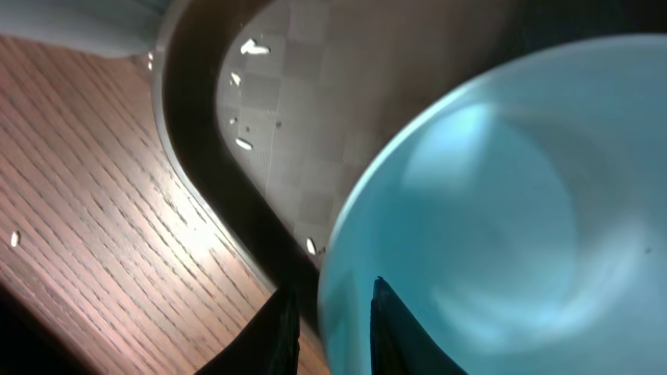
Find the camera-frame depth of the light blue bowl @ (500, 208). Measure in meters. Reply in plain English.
From where the picture was taken, the light blue bowl @ (500, 208) is about 0.109 metres away.
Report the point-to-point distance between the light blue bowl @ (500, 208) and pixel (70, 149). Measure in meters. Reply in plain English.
Taking depth into account, the light blue bowl @ (500, 208) and pixel (70, 149) are 0.155 metres apart.
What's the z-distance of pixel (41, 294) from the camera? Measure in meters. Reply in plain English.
The camera depth at pixel (41, 294) is 0.145 metres.
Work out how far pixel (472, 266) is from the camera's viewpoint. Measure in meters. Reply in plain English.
Pixel (472, 266) lies at roughly 0.114 metres from the camera.
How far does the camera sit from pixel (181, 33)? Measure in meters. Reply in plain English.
Pixel (181, 33) is at a depth of 0.099 metres.
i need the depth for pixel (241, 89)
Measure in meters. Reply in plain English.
From the viewpoint of this photo, pixel (241, 89) is 0.113 metres away.
